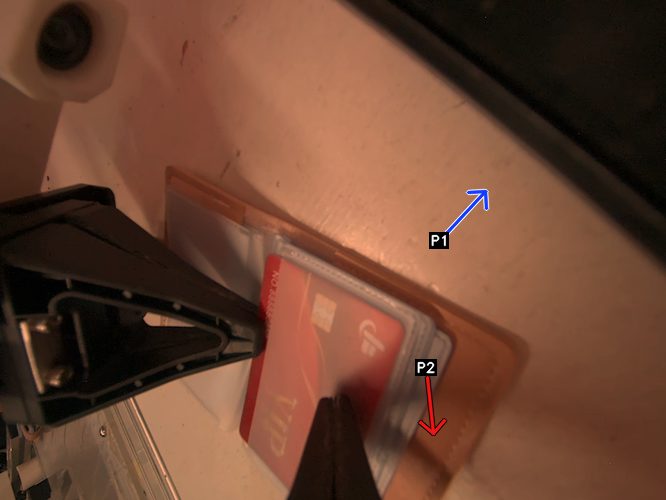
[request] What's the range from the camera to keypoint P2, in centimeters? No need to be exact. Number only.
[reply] 9
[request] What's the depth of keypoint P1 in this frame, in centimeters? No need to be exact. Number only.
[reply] 7
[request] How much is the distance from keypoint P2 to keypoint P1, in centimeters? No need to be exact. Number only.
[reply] 7
